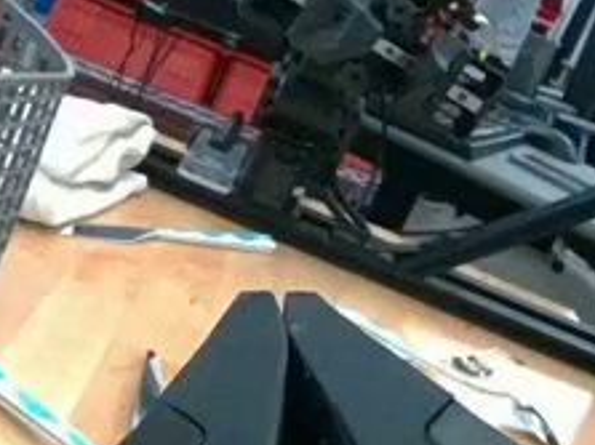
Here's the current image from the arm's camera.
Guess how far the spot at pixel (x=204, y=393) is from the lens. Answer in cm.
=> I'd estimate 7.5 centimetres.
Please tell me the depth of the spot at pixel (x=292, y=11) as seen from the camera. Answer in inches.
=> I'd estimate 23.3 inches.
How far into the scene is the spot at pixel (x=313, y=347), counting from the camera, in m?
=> I'd estimate 0.089 metres.
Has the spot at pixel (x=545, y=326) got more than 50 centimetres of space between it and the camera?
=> yes
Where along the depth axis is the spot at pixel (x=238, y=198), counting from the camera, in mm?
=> The camera is 765 millimetres from the spot at pixel (x=238, y=198).
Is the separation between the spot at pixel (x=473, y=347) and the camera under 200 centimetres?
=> yes
